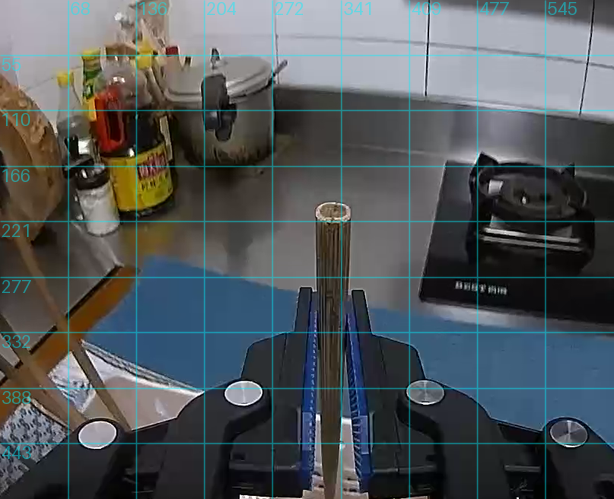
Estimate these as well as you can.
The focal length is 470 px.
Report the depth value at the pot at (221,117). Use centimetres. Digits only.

71.9

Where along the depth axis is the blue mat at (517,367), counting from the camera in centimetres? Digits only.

43.3

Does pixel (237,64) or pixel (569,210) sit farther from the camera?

pixel (237,64)

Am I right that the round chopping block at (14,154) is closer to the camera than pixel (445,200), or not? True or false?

True

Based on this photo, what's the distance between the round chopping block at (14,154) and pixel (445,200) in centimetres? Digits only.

70.7

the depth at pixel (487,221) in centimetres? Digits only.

69.0

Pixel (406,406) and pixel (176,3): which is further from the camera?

pixel (176,3)

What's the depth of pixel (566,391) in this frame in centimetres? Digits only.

40.2

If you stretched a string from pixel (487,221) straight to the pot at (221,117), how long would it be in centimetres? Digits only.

45.2

